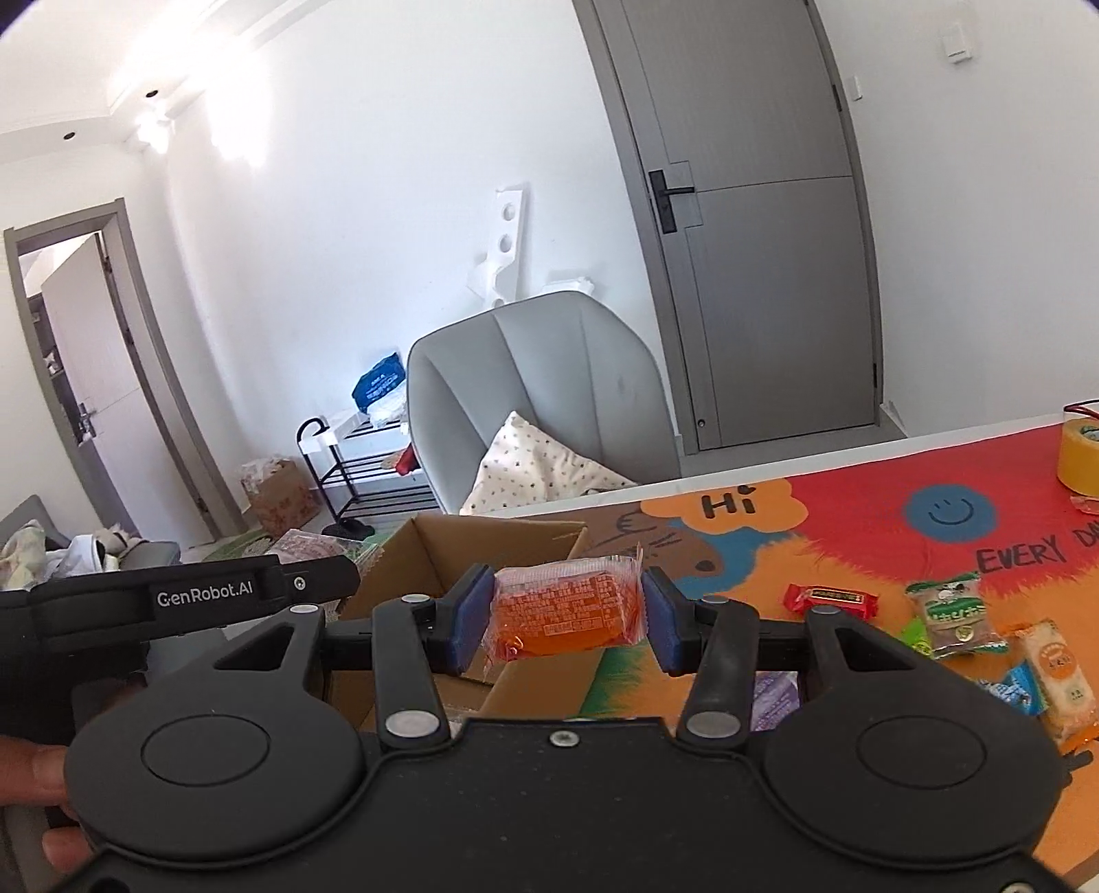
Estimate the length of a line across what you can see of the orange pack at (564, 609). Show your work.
Real size ≈ 2.4 cm
Edges: (558, 562), (570, 653)
Size in pixels = √((570 − 558)² + (653 − 562)²) = 92 px
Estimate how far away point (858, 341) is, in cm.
166.2
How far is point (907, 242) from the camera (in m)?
1.21
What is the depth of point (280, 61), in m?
1.43
